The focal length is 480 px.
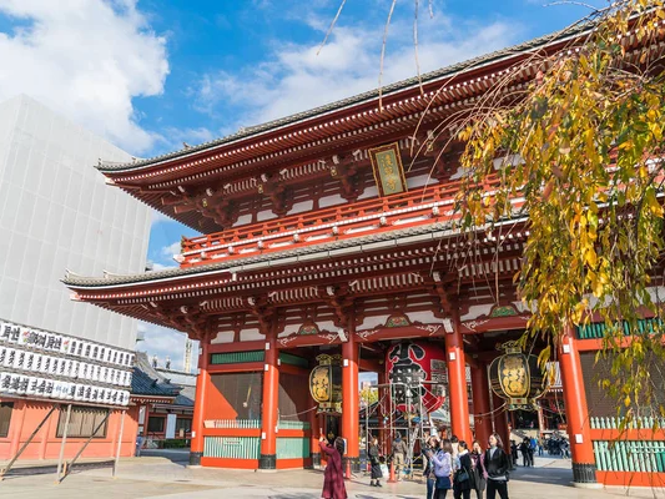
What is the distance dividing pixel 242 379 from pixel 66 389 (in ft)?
17.3

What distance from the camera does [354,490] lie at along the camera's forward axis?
1126 cm

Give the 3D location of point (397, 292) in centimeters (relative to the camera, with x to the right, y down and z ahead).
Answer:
(191, 127, 1428)

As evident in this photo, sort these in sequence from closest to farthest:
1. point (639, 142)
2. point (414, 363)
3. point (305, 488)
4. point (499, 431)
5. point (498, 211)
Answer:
point (639, 142), point (498, 211), point (305, 488), point (414, 363), point (499, 431)

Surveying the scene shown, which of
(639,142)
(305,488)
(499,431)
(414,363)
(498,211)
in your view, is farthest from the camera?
(499,431)

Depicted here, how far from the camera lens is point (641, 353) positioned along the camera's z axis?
395 cm

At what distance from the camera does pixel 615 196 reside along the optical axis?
3.76 meters

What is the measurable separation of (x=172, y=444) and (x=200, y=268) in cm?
2793

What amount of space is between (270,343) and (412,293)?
501cm

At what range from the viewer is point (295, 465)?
52.1 feet

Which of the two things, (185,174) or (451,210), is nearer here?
(451,210)

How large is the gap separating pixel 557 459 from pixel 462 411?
19.4 m

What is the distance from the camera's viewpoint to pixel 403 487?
39.8 feet

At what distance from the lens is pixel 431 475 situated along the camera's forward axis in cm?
876

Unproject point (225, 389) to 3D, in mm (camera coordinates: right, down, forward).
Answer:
(-3681, 4806, 16333)

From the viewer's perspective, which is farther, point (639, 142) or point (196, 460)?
point (196, 460)

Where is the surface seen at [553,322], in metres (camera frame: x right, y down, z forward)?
(1.79, 0.59, 3.96)

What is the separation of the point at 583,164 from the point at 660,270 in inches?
398

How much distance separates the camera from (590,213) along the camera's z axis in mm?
3352

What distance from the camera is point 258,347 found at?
52.6 ft

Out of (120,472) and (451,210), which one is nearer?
(451,210)

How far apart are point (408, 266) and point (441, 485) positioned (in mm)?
5952

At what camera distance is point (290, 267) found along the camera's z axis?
44.2 ft
